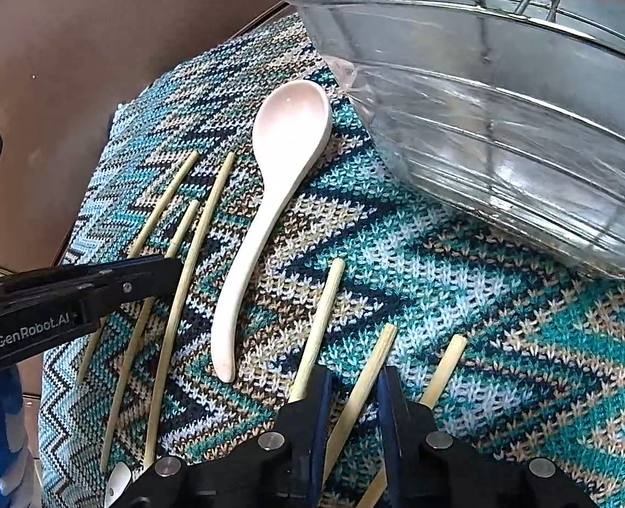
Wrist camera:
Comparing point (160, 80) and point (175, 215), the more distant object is point (160, 80).
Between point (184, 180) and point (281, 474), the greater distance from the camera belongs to point (184, 180).
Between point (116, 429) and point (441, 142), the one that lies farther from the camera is point (116, 429).
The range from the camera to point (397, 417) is 0.08m.
